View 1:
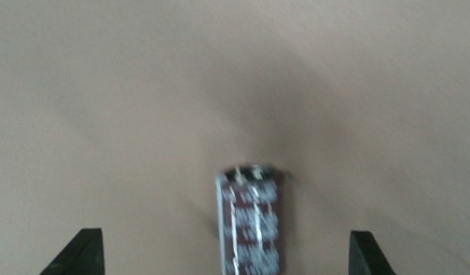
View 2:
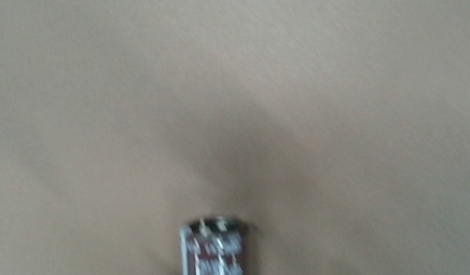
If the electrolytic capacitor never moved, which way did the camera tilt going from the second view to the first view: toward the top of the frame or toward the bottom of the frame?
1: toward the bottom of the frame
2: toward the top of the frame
1
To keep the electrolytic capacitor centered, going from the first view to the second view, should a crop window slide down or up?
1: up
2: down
2
